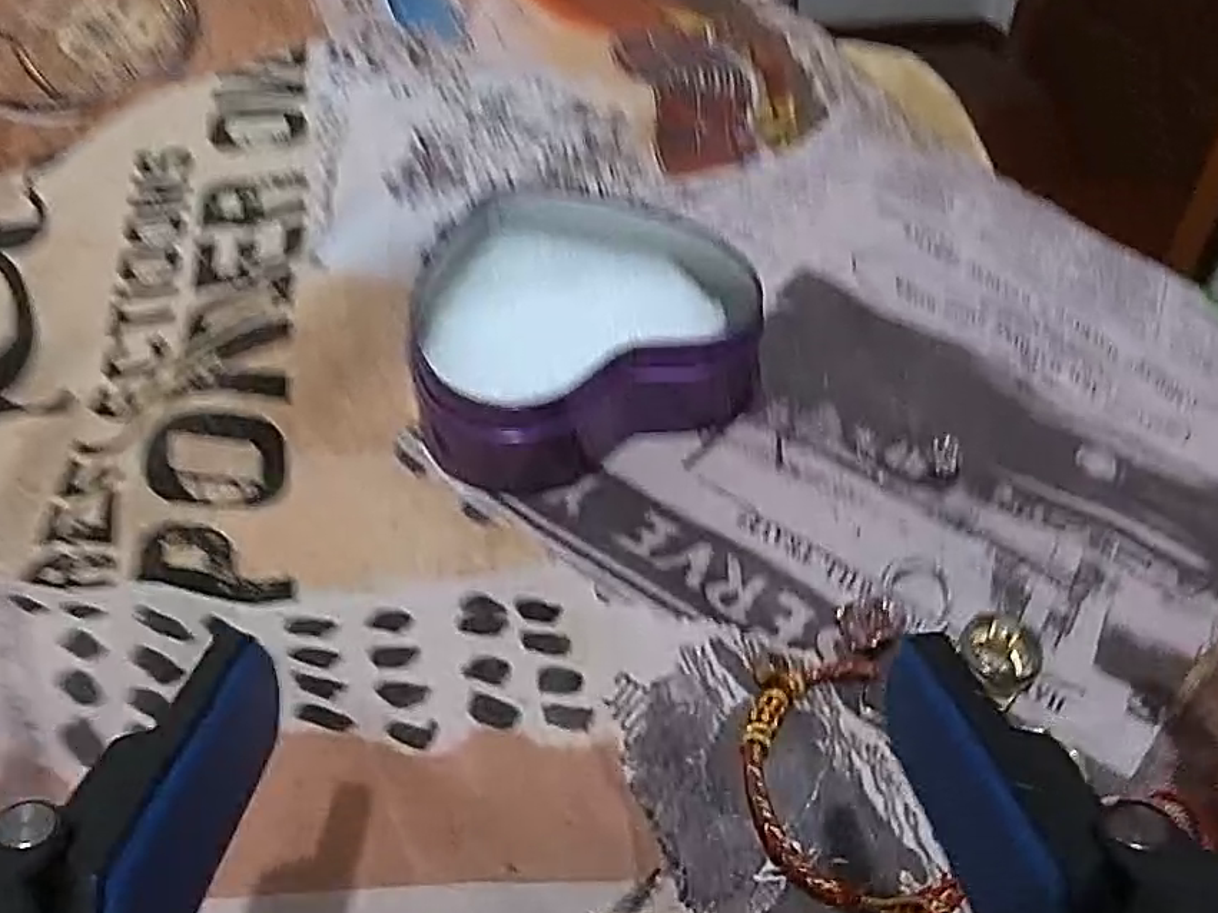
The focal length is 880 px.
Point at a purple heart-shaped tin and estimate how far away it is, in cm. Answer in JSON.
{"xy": [689, 384], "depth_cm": 23.9}
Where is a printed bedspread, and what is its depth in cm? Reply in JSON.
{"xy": [76, 397], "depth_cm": 23.7}
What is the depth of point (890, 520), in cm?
21.9
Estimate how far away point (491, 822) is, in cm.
15.6
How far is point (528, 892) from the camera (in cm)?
14.1
